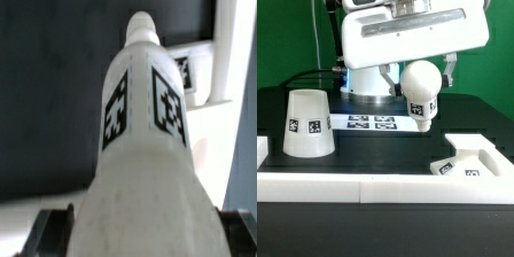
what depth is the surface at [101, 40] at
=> About 182 mm.
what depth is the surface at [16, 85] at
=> About 176 mm.
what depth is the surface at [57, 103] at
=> About 188 mm.
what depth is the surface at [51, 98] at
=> About 185 mm.
